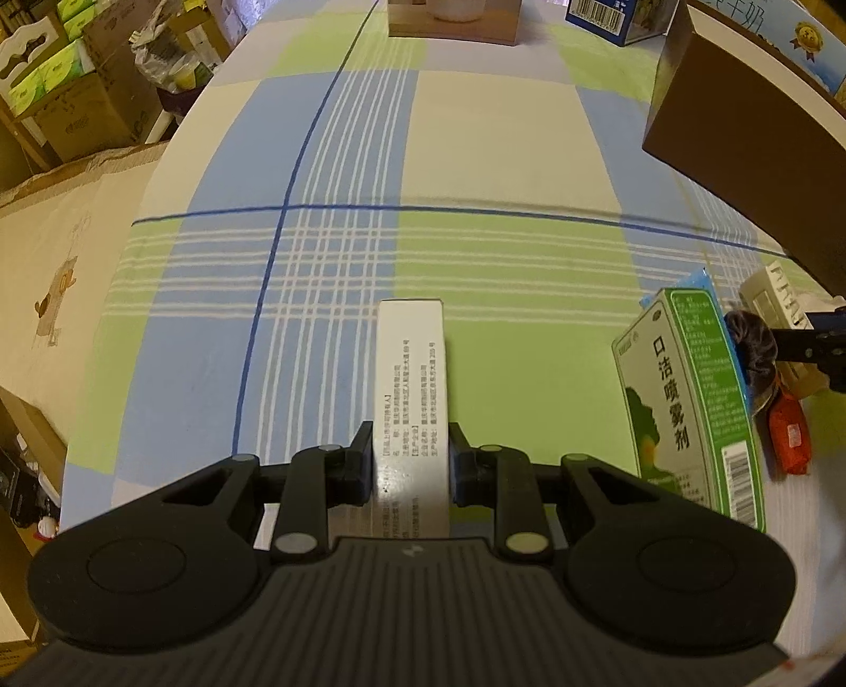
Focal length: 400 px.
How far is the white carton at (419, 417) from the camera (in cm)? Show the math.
True size ≈ 2.6 cm
Edges: (373, 418), (448, 417)
Apparent size = √((448 - 373)² + (418 - 417)²) = 75 px
Distance from the camera = focal length · true size / apparent size = 400 · 2.6 / 75 = 13.9 cm
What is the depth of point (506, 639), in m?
0.040
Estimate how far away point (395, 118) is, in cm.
26.4
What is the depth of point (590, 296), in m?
0.204
